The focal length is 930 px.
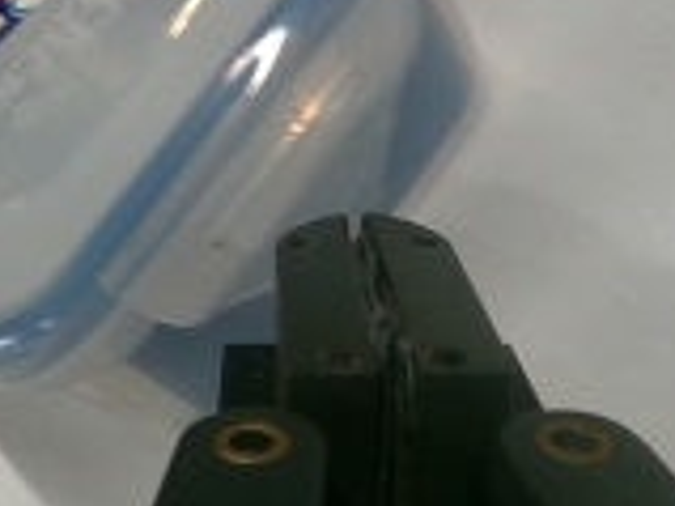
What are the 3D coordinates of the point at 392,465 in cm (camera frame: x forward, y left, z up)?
(7.8, -0.4, -1.8)

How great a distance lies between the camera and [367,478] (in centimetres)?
7.8

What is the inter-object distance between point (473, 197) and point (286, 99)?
4.8cm

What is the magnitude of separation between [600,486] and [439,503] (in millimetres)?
16

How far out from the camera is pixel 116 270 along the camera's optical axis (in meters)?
0.11

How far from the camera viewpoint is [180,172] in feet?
0.35

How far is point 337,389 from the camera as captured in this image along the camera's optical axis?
78 mm

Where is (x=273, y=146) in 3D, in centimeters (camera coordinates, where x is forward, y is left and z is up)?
(11.4, 0.8, 1.3)

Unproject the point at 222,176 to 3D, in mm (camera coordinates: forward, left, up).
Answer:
(110, 14, 9)

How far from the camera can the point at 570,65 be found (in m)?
0.15

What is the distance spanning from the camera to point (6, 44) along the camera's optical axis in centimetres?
13.3

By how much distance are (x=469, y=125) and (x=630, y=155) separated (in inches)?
1.08

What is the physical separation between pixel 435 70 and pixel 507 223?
0.04 metres

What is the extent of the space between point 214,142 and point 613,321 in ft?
0.20

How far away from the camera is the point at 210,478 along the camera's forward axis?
0.214 ft

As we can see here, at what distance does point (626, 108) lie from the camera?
145 millimetres

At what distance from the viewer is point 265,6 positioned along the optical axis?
0.371 feet

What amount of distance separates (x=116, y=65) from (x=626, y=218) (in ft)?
0.25
